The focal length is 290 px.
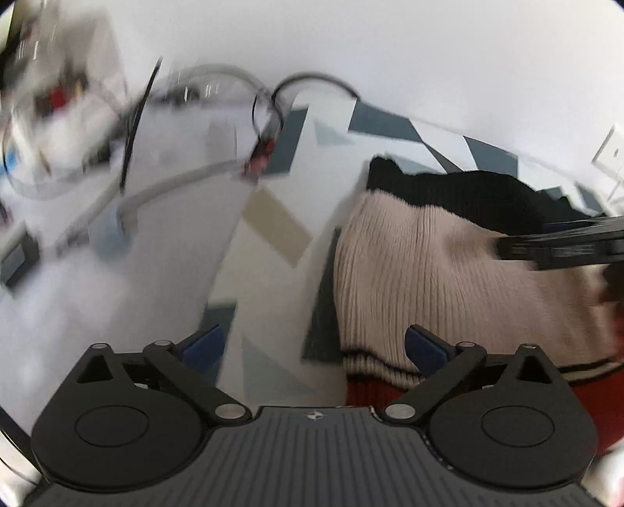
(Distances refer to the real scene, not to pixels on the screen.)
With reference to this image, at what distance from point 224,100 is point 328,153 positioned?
0.210 metres

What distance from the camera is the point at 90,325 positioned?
0.208 metres

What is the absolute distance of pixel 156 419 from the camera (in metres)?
0.053

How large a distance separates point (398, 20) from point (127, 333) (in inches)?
18.91

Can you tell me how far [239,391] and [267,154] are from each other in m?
0.264

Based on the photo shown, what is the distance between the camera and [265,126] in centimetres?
37.2

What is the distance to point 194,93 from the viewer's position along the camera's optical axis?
1.281 ft

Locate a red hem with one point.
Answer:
[374,392]

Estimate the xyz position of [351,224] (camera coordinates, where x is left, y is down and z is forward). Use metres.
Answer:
(-0.030, -0.034, 0.277)

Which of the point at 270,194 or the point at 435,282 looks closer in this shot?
the point at 435,282

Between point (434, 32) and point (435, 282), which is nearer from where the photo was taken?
point (435, 282)

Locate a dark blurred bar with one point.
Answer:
(561, 247)

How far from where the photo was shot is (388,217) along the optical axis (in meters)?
0.274

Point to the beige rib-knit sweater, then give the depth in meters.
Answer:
(448, 280), 0.233 meters

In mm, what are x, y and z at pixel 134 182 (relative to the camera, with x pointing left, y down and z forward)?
(224, -94, 301)

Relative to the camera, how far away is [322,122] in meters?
0.376

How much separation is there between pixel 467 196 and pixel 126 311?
368 millimetres

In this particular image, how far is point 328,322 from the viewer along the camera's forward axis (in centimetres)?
23.7

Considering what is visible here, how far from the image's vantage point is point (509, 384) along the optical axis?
6.3cm

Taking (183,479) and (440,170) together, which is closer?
(183,479)
